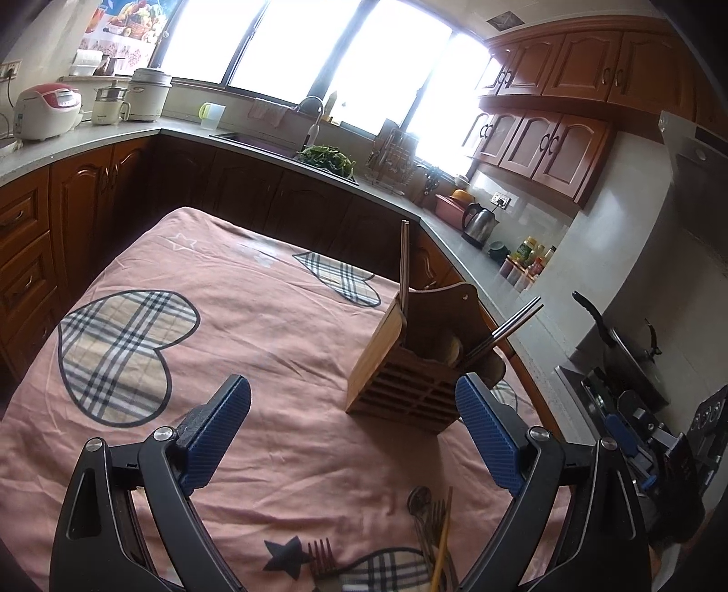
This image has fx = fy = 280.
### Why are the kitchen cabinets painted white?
The cabinets aren't white; they are a reddish-brown wood colour.

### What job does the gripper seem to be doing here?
Sorting utensils into a holder

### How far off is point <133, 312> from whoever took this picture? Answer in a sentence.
Point <133, 312> is at a depth of 0.9ft.

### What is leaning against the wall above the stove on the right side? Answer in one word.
Pan

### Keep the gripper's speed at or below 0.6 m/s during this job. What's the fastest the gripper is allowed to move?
The gripper may move at up to 0.6 m/s.

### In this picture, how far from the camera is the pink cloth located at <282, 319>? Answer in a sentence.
The pink cloth located at <282, 319> lies at roughly 1.3ft from the camera.

